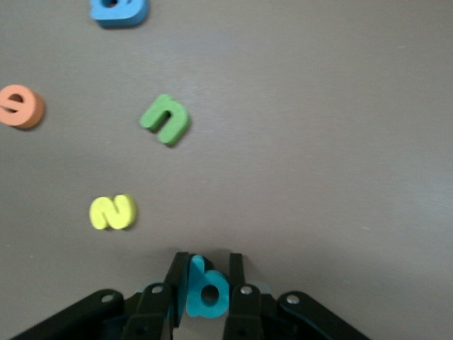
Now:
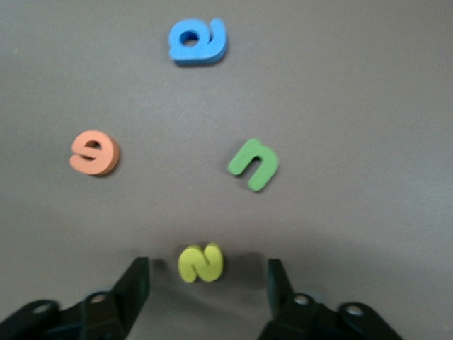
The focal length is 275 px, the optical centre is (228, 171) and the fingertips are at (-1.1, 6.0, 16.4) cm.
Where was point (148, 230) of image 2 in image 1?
[66, 180]
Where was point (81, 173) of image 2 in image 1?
[3, 124]
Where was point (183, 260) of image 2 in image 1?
[94, 208]
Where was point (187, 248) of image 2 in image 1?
[98, 197]
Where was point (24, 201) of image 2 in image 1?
out of view
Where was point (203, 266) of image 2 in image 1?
[112, 214]
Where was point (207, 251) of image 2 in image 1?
[117, 200]
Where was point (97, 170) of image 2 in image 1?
[18, 122]
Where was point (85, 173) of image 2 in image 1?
[7, 124]
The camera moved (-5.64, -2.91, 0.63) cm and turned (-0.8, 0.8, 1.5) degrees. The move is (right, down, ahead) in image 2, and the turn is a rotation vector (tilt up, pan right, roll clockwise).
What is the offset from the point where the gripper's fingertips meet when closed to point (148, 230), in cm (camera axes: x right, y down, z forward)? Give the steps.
Same point in image 1: (66, 180)
Lens distortion: small
Without the rotation = (66, 180) rotated by (0.8, -0.8, -1.5) degrees = (61, 181)
Disparity in x = 61 − 148 = -87 px
Pixels from centre = 61 − 228 = -167 px
Depth = (focal length × move right − pixels from centre × move ahead) / disparity = (275 × (-5.64) − (-167) × 0.63) / (-87) = (-1551 − (-105.21)) / (-87) = -1445.79 / (-87) = 16.6 cm
Right of the camera = (x − centre x) × depth / focal length = (148 − 228) × 16.6 / 275 = -4.8 cm
Down from the camera = (y − centre y) × depth / focal length = (230 − 171) × 16.6 / 275 = 3.6 cm
From the fingertips = (right, down, depth) − fingertips = (-4.8, 3.6, 16.6) − (-1.1, 6.0, 16.4) = (-3.7, -2.4, 0.2) cm
Between the fingers? no
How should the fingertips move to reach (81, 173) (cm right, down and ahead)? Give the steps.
Same point in image 1: (3, 124)
Lens distortion: small
Without the rotation = (3, 124) rotated by (0.8, -0.8, -1.5) degrees = (-5, 126)
Disparity in x = -5 − 81 = -86 px
Pixels from centre = -5 − 228 = -233 px
Depth = (focal length × move right − pixels from centre × move ahead) / disparity = (275 × (-5.64) − (-233) × 0.63) / (-86) = (-1551 − (-146.79)) / (-86) = -1404.21 / (-86) = 16.3 cm
Right of the camera = (x − centre x) × depth / focal length = (81 − 228) × 16.3 / 275 = -8.7 cm
Down from the camera = (y − centre y) × depth / focal length = (173 − 171) × 16.3 / 275 = 0.1 cm
From the fingertips = (right, down, depth) − fingertips = (-8.7, 0.1, 16.3) − (-1.1, 6.0, 16.4) = (-7.6, -5.9, -0.1) cm
Between the fingers? no
